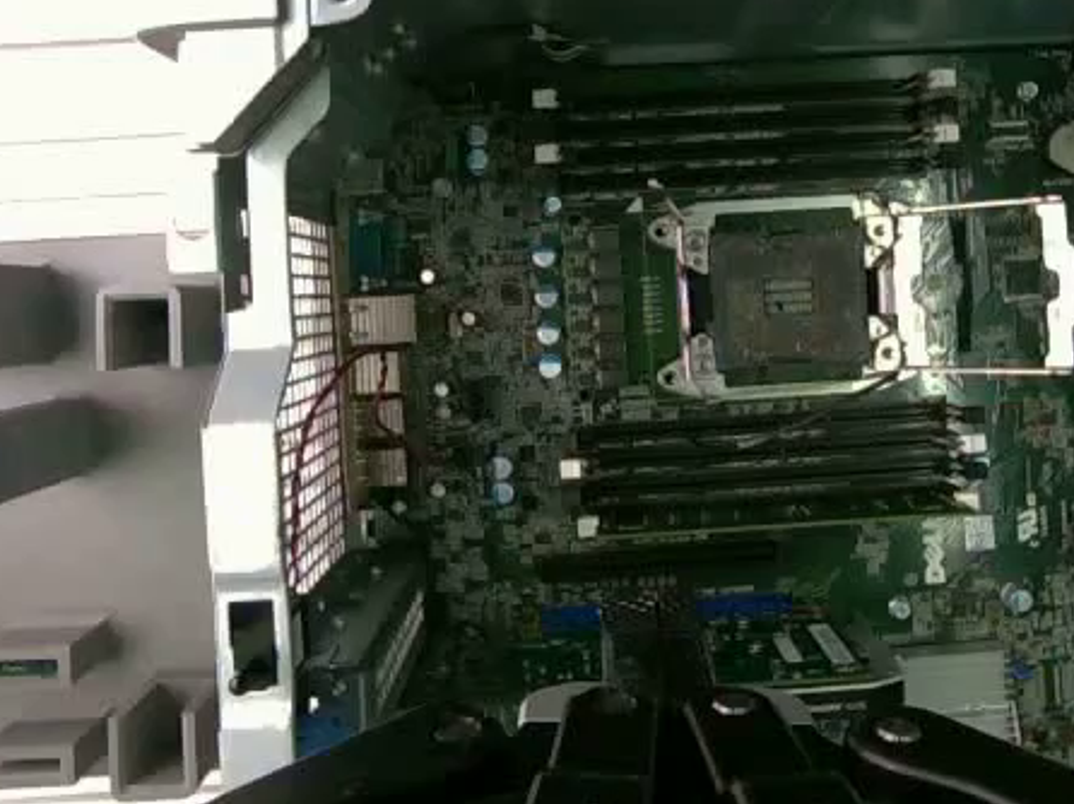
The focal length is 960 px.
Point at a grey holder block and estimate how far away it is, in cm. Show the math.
Location: (34, 754)
Edge pixels: (40, 720), (43, 785)
Span in the image = √((43 - 40)² + (785 - 720)²) = 65 px
Physical span ≈ 2.4 cm
Depth = focal length · physical span / span in the image = 960 · 2.4 / 65 = 35.4 cm
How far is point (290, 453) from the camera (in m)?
0.23
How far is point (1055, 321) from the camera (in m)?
0.32
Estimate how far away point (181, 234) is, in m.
0.23
